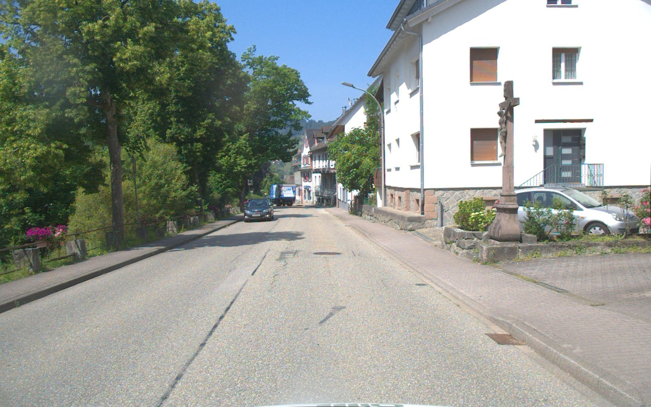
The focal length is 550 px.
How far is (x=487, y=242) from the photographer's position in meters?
13.4

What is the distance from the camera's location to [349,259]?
554 inches

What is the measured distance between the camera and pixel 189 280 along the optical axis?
10.8 metres

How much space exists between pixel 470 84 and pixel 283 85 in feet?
138

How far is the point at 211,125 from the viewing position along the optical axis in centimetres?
3441

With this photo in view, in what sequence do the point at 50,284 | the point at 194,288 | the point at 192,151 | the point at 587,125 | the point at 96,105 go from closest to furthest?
1. the point at 194,288
2. the point at 50,284
3. the point at 96,105
4. the point at 587,125
5. the point at 192,151

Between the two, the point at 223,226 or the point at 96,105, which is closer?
the point at 96,105

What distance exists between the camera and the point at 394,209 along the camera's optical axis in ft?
90.1

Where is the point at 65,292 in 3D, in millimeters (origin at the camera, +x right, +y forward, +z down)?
(-4824, 9948, 1603)

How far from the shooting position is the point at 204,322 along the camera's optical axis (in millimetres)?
6786

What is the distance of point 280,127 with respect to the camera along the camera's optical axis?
213ft

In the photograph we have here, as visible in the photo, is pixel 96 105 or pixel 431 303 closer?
pixel 431 303

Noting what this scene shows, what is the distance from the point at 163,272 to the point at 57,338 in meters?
5.79

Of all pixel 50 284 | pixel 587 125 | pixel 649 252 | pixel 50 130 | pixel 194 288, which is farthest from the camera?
pixel 587 125

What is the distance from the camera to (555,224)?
12.5m

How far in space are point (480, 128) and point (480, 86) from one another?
1552mm

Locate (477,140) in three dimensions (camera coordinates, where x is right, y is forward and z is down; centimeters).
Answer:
(576, 2152, -225)

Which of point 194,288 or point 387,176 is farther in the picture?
point 387,176

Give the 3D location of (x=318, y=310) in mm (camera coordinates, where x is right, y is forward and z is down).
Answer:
(-175, 7610, 1467)

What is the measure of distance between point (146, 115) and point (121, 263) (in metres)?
21.1

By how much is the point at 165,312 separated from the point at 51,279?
4.54 m

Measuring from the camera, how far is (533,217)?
12.9m

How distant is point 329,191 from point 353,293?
206 feet
